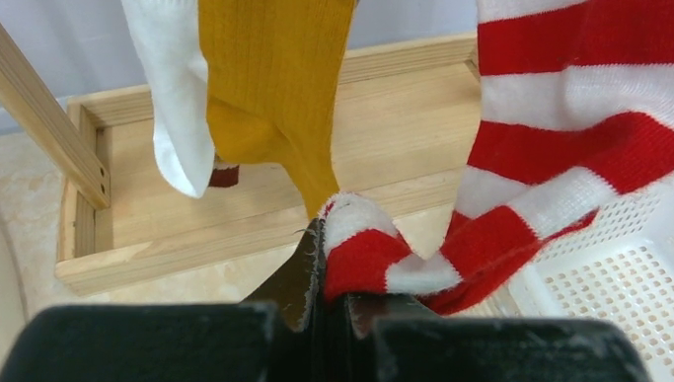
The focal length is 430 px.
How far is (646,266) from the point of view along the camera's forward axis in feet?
1.56

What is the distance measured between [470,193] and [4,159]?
1.914ft

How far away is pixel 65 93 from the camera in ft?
1.82

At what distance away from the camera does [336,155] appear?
1.754 feet

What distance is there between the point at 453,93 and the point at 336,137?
190 millimetres

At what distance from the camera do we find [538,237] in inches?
3.42

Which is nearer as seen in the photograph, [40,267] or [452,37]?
[40,267]

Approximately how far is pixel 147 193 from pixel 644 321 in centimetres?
55.2

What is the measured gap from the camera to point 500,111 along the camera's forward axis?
0.401 ft

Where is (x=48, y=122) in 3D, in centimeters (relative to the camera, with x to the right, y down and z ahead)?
(-24.6, -5.8, 35.6)

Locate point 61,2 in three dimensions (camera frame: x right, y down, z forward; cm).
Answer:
(-31.2, -21.3, 46.6)

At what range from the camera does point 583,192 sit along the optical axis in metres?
0.09

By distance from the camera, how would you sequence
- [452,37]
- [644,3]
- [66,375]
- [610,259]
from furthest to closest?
1. [452,37]
2. [610,259]
3. [644,3]
4. [66,375]

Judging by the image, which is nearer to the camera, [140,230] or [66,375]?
[66,375]

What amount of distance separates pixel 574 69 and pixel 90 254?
1.503 ft

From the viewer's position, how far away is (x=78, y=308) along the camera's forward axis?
34 mm

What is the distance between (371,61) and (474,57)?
163 millimetres

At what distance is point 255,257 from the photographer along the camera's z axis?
45.6 cm

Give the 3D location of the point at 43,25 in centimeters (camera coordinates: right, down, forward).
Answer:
(-34.1, -19.3, 48.0)

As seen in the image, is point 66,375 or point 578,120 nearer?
point 66,375

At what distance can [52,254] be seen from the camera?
0.45 meters

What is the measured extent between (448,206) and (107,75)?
1.552 ft

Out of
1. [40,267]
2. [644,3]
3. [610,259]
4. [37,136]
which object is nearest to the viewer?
[644,3]
